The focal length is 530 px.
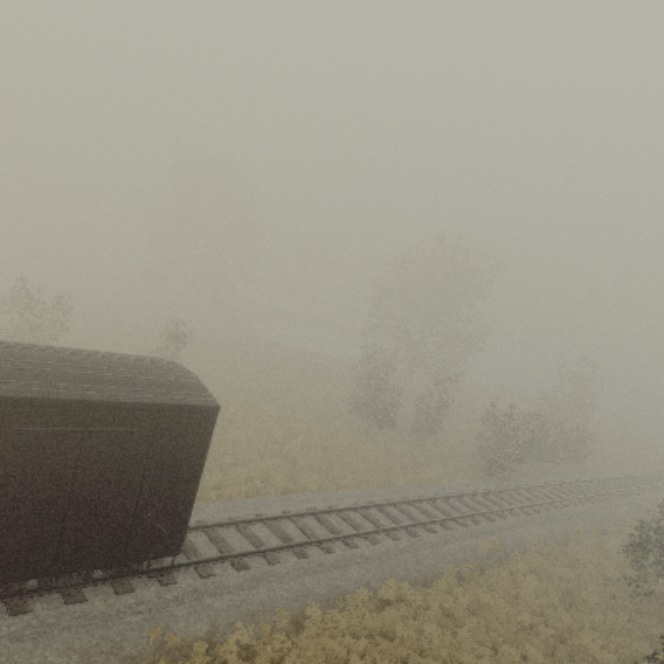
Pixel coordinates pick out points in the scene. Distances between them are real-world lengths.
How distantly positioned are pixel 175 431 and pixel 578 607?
611 inches

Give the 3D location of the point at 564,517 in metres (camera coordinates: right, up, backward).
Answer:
(11.57, -9.29, -25.46)

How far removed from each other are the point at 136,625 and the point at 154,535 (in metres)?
1.92

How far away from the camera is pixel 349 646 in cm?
1275

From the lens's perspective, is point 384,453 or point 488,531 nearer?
point 488,531

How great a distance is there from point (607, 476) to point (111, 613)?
3459 centimetres

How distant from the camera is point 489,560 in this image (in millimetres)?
19202

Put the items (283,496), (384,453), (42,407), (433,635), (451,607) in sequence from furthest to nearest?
(384,453)
(283,496)
(451,607)
(433,635)
(42,407)

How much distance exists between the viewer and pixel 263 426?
2678 centimetres

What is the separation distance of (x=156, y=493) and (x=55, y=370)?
324cm

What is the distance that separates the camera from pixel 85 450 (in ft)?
33.0

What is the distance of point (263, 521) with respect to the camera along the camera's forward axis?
54.9 ft

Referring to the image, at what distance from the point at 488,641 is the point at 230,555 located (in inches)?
304

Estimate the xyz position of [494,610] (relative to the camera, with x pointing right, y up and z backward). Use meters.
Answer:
(5.19, -8.87, -16.23)

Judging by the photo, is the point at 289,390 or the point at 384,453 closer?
the point at 384,453

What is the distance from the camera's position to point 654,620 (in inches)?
715

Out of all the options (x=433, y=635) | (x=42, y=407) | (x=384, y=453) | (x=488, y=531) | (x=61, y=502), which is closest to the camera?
(x=42, y=407)

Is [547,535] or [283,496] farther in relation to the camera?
[547,535]

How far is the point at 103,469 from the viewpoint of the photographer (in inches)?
409
